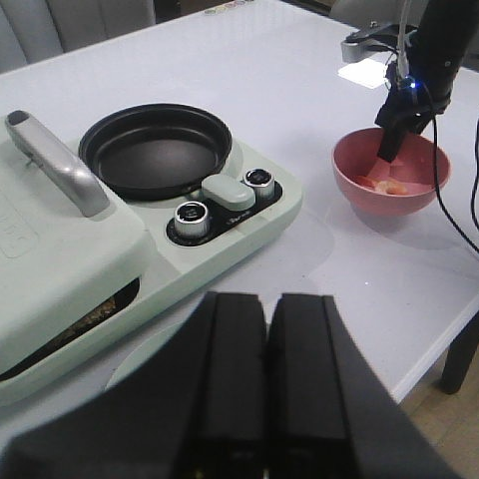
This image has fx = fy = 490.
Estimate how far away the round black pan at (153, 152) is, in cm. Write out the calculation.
True span ≈ 16.2 cm
Opposite edges: (79, 152), (229, 152)
Span in the image = 229 - 79 = 150 px
Distance from the camera = focal length · true span / span in the image = 490 · 16.2 / 150 = 52.9 cm
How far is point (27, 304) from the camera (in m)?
0.346
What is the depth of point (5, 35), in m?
1.164
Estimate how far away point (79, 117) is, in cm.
73.3
